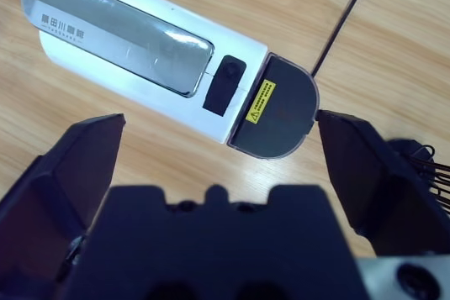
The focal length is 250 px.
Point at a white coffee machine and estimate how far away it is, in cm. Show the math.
Location: (146, 54)
Opposite edges: (144, 104), (189, 11)
Apparent size = sqrt((189 - 144)^2 + (104 - 11)^2) = 103 px
Physical size: about 9.3 cm
Distance from the camera = focal length * physical size / apparent size = 250 * 9.3 / 103 = 22.6 cm
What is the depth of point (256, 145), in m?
0.256
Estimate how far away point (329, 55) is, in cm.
40.5
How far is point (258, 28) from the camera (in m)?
0.411
